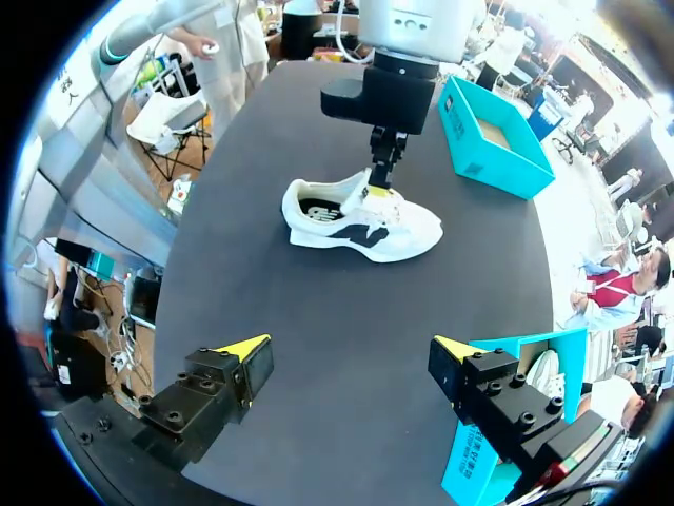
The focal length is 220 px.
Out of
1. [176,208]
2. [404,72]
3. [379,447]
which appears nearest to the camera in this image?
[404,72]

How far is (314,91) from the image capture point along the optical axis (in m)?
0.566

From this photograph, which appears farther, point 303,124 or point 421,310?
point 303,124

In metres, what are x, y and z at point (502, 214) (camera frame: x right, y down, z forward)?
(0.404, -0.120, 0.488)

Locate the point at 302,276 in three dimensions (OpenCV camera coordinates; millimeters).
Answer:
(-88, 31, 386)

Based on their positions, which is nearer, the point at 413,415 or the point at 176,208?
the point at 413,415

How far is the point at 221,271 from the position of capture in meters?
0.370

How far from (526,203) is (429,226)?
17.51 inches

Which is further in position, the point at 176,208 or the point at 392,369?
the point at 176,208

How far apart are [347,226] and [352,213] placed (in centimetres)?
2.3

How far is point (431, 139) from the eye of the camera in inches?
21.18

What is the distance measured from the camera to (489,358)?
0.226 feet

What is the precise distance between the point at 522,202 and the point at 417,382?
1.944ft

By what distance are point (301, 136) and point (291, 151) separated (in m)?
0.058

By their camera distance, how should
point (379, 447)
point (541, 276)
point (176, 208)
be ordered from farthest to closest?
1. point (176, 208)
2. point (541, 276)
3. point (379, 447)

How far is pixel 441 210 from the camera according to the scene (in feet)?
1.519

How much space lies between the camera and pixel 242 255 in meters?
0.384

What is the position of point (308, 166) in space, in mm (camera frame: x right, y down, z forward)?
(-99, -209, 460)

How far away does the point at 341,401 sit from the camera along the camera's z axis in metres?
0.326

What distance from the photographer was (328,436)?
0.987 ft

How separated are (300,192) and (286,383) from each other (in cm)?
31.9

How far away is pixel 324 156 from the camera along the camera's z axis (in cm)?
47.4

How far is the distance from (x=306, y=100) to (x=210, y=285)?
58.2cm
